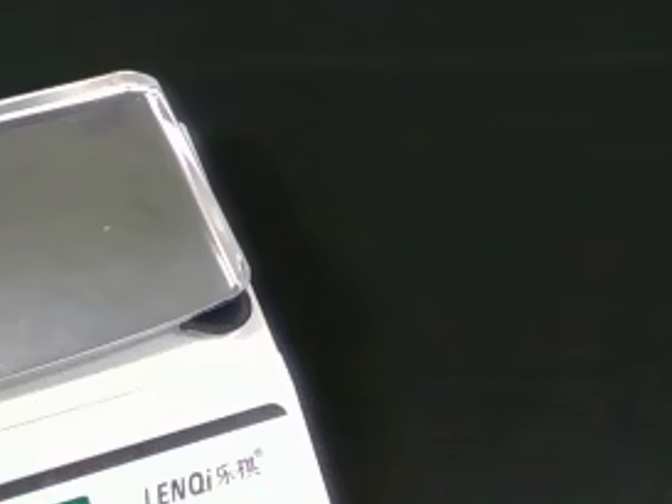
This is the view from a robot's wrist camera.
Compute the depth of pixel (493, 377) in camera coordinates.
64.5 centimetres.

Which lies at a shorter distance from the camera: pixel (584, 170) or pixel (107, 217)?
Pixel (107, 217).

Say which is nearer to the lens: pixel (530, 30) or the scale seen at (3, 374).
The scale seen at (3, 374).

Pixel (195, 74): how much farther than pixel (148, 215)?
18.1 centimetres.

